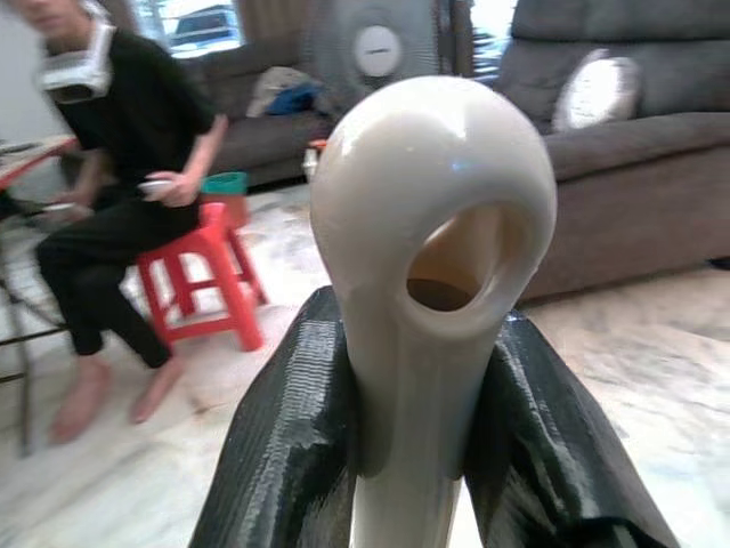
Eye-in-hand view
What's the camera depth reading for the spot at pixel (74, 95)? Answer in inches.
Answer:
It's about 42.6 in away.
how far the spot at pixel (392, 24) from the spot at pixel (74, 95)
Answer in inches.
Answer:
29.7 in
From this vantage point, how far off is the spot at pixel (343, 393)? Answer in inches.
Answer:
Estimated at 2.5 in.
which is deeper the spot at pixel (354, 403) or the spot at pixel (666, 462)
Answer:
It's the spot at pixel (666, 462).
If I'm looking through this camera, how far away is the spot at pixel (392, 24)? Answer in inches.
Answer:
Looks like 39.4 in.
